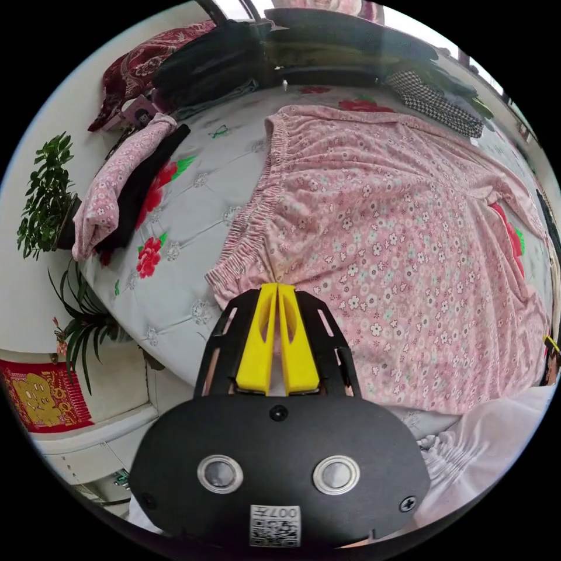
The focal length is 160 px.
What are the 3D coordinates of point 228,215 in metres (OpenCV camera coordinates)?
(-0.072, -0.091, 0.199)

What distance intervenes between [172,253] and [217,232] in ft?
0.279

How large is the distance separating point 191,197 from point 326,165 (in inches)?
8.32

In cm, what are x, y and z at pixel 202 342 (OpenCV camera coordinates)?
(-9.7, 6.9, 17.8)

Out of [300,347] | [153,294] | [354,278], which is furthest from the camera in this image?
[153,294]

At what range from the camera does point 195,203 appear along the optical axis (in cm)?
21.6

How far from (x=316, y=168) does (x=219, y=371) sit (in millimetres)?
244

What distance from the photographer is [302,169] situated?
0.191m

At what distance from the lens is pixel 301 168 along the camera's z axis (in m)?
0.191

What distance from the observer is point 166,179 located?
0.811 ft

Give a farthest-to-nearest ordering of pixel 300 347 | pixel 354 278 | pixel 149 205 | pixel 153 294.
pixel 149 205 → pixel 153 294 → pixel 354 278 → pixel 300 347

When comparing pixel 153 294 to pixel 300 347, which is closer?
pixel 300 347

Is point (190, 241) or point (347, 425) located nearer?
point (347, 425)

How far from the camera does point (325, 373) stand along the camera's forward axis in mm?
64

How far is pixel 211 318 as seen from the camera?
0.180 metres

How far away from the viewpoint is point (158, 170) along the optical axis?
10.25 inches

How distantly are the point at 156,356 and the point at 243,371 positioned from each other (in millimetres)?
238

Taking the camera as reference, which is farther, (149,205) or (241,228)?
(149,205)

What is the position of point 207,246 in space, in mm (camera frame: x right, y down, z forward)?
(-98, -50, 197)

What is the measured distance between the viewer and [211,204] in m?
0.209

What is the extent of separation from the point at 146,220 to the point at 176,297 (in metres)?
0.194

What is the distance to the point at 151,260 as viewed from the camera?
220 millimetres

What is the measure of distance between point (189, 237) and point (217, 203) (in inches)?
2.47
